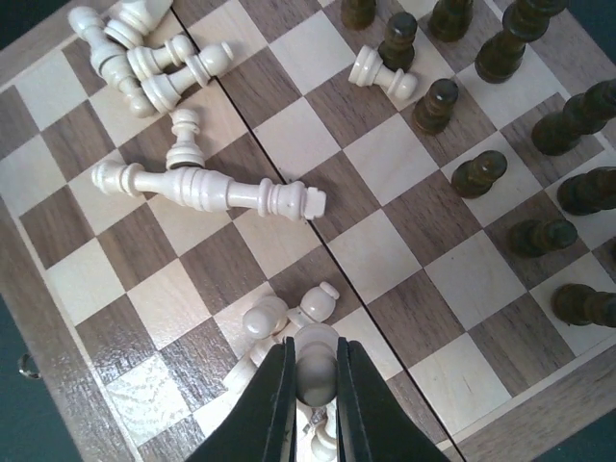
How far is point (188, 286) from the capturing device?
0.168 m

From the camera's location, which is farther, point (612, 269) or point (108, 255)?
point (108, 255)

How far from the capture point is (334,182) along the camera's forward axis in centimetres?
16.4

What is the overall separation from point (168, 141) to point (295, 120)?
0.060 metres

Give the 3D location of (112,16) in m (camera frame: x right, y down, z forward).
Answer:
(-0.095, -0.106, 0.184)

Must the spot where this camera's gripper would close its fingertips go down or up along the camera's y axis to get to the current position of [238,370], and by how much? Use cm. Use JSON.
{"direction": "down", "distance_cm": 2.0}

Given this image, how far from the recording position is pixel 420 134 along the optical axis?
162 millimetres

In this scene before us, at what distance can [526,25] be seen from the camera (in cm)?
12.8

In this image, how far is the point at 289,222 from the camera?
0.164m

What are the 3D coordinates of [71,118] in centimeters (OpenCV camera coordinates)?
(-11.4, -5.5, 18.2)

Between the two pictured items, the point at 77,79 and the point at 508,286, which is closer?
the point at 508,286

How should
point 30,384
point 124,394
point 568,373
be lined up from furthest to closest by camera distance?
point 30,384, point 124,394, point 568,373

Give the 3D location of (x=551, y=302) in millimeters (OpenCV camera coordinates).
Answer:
(99, 28, 149)

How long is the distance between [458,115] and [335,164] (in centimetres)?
5.7

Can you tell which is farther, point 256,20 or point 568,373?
point 256,20

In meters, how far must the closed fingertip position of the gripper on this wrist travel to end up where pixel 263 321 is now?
0.045

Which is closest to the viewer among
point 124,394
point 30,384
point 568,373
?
point 568,373

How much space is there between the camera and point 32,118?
185 mm

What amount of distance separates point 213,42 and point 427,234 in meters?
0.132

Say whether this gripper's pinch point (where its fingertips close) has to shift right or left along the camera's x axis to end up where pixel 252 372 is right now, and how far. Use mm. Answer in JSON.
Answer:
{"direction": "left", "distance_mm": 23}

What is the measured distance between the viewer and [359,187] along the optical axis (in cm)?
16.2

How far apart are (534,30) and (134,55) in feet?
0.521

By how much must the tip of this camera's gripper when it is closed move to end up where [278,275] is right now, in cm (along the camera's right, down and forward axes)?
(-1.4, -1.4, 6.7)

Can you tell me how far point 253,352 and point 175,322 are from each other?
1.61 inches

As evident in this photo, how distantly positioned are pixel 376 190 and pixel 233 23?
10.4 cm

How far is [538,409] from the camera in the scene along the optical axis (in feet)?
0.479

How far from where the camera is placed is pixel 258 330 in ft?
0.450
